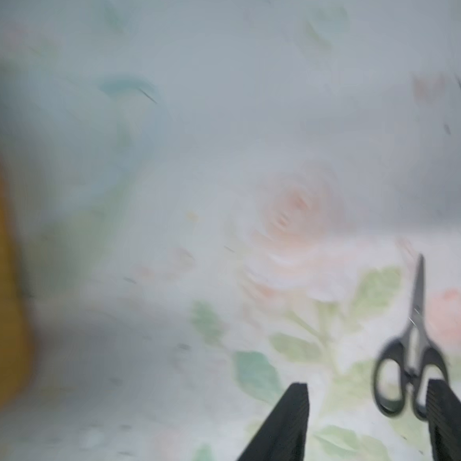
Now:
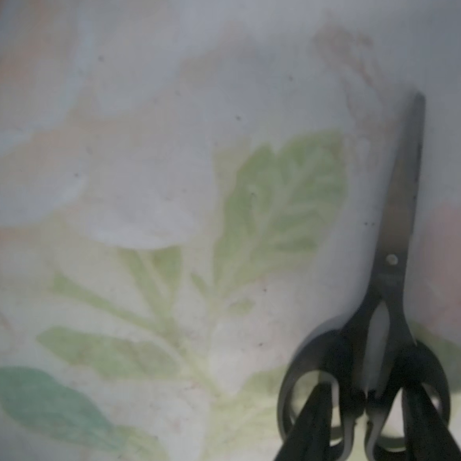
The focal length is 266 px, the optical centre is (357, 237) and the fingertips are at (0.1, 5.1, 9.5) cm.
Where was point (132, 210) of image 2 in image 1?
[324, 287]
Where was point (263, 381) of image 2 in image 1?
[358, 366]
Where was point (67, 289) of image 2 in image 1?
[290, 316]
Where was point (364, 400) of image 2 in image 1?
[410, 376]
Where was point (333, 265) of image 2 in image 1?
[394, 312]
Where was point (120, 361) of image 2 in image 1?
[299, 351]
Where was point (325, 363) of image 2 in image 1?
[390, 352]
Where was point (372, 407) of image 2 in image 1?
[414, 379]
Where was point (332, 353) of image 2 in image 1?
[392, 348]
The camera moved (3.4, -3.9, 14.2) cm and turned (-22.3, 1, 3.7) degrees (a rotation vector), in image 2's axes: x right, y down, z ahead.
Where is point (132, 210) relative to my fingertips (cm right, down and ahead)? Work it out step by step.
Match in image 1: (324, 287)
Lens distortion: small
Without the rotation = (324, 287) rotated by (22.3, -1, -3.7) degrees = (319, 184)
Parallax in x = 319 - 132 = 187 px
Pixels from centre = 319 - 357 = -38 px
Depth = (focal length · move right - pixels from centre · move ahead) / parallax = (266 · 3.4 - (-38) · 14.2) / 187 = (904.4 - (-539.6)) / 187 = 1444 / 187 = 7.7 cm
Right of the camera = (x - centre x) · depth / focal length = (132 - 357) · 7.7 / 266 = -6.5 cm
Down from the camera = (y - centre y) · depth / focal length = (210 - 237) · 7.7 / 266 = -0.8 cm
Offset = (right, down, depth) - fingertips = (-6.5, -0.8, 7.7) - (0.1, 5.1, 9.5) = (-6.6, -5.9, -1.8) cm
Between the fingers? no
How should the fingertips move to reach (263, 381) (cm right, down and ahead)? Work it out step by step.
Match in image 1: (358, 366)
Lens distortion: small
Without the rotation = (358, 366) rotated by (22.3, -1, -3.7) degrees = (358, 254)
Parallax in y = 254 - 381 = -127 px
Pixels from centre = 254 - 237 = 17 px
Depth = (focal length · move down - pixels from centre · move ahead) / parallax = (266 · (-3.9) - 17 · 14.2) / (-127) = (-1037.4 - 241.4) / (-127) = -1278.8 / (-127) = 10.1 cm
Right of the camera ≈ -3.6 cm
Down from the camera ≈ 5.1 cm
Offset = (right, down, depth) - fingertips = (-3.6, 5.1, 10.1) - (0.1, 5.1, 9.5) = (-3.7, 0.0, 0.6) cm
Between the fingers? maybe
